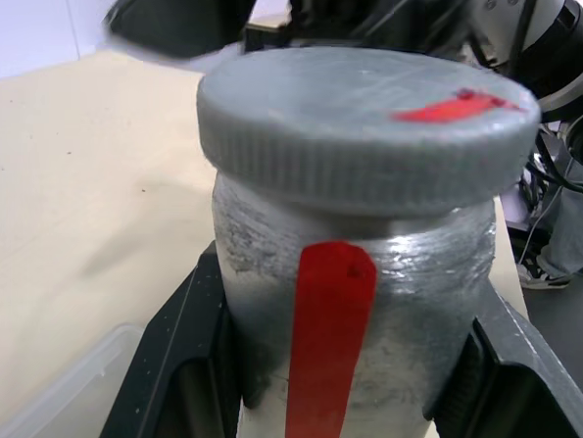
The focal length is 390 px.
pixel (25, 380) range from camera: 22.9 cm.
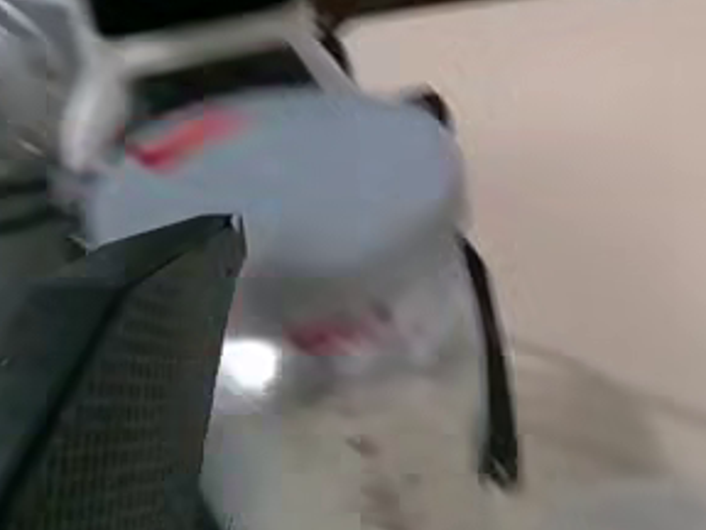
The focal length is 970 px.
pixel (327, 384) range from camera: 12.0 cm.
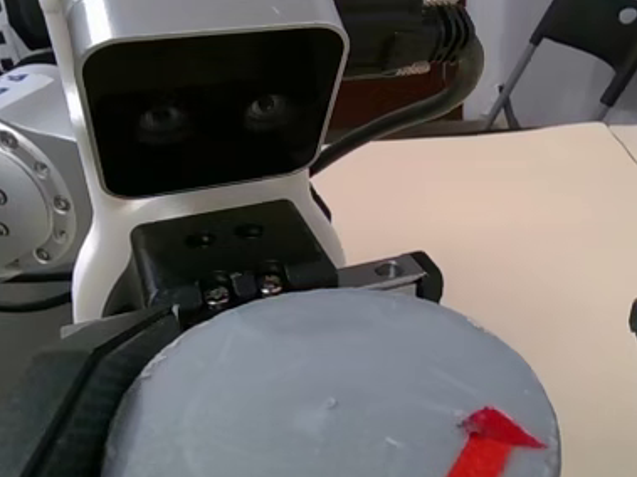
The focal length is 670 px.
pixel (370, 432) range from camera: 6.7 cm.
